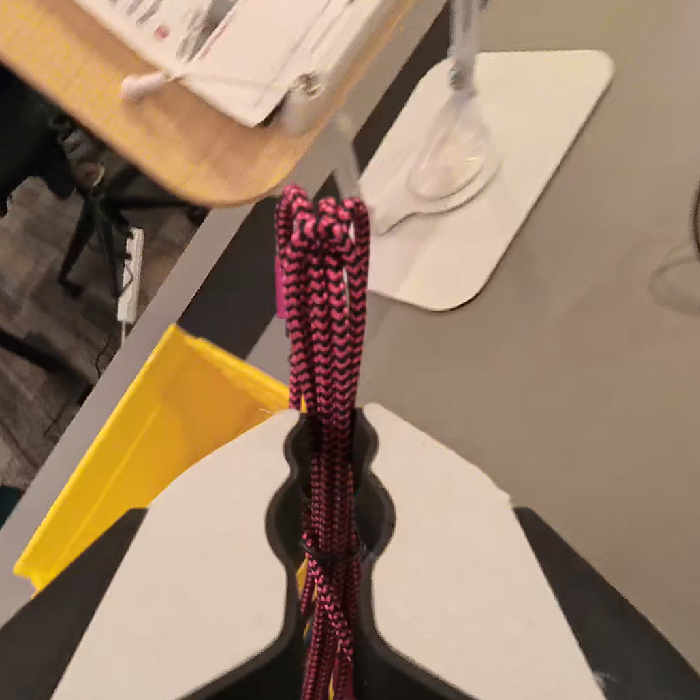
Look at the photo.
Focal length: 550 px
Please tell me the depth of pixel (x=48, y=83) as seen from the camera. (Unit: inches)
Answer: The camera is 12.1 inches from pixel (x=48, y=83).
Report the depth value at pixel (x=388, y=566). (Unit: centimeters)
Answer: 7.8 centimeters.
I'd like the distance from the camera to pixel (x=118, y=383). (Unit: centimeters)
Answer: It's about 58.0 centimeters away.
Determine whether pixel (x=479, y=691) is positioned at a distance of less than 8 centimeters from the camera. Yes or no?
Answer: Yes.
